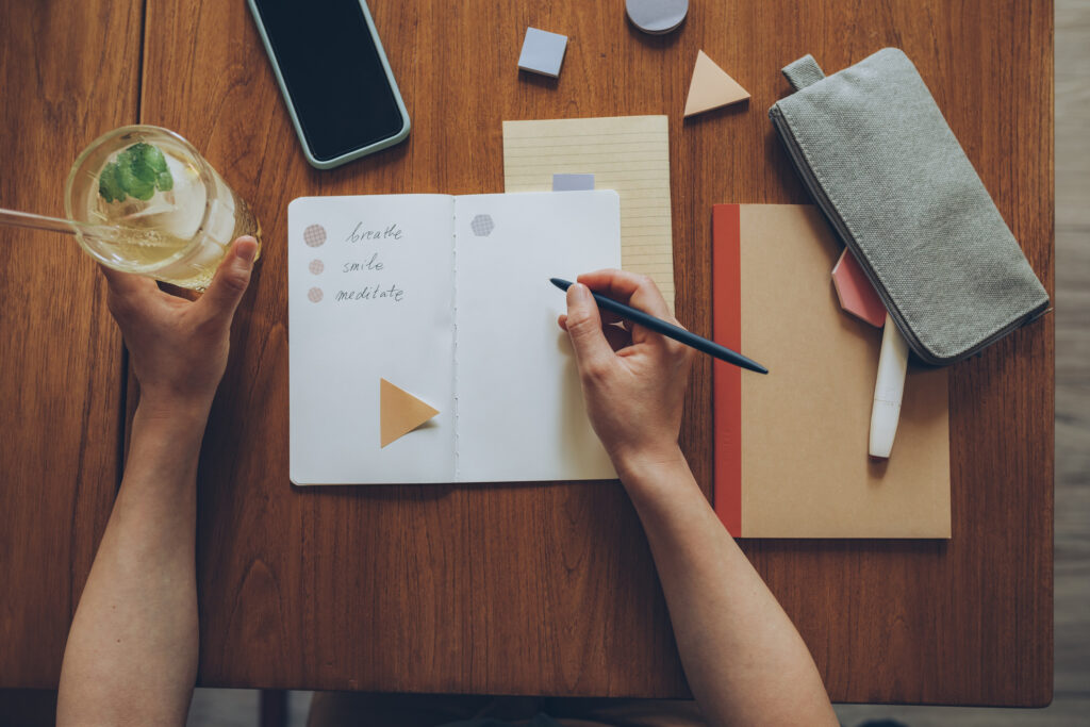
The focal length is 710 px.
Judging by the image, how wide do you think the open notebook near [442, 334] is (inches)? Use a full sentence.
Answer: Side to side, the width of the open notebook near [442, 334] is about 8.8 inches.
Judging by the image, how wide do you think the gray pencil case near [908, 202] is (inches)? Use a full sentence.
Answer: Side to side, the width of the gray pencil case near [908, 202] is about 3.5 inches.
Judging by the image, how wide do you think the blue pen near [670, 330] is (inches)? Use a full sentence.
Answer: Side to side, the width of the blue pen near [670, 330] is about 0.3 inches.
Judging by the image, how wide do you think the drinking glass is (inches)? Use a full sentence.
Answer: Side to side, the width of the drinking glass is about 3.0 inches.
Judging by the image, how wide do you think the kraft paper notebook near [813, 395] is (inches)? Use a full sentence.
Answer: Side to side, the width of the kraft paper notebook near [813, 395] is about 5.9 inches.
Tell me the distance from the camera to the open notebook near [442, 334]. (Unit: inches) Use a full sentence.
Answer: The camera sees the open notebook near [442, 334] at a depth of 17.9 inches.
Sanity check: how long is the blue pen near [670, 330] really (inches)? Use a full sentence.
Answer: The longest visible dimension of the blue pen near [670, 330] is 5.5 inches.
Find the bigger object: the drinking glass or the kraft paper notebook near [813, 395]. Use a full sentence.
Answer: Comparing the drinking glass and the kraft paper notebook near [813, 395], the one that measures more along its longest axis is the kraft paper notebook.
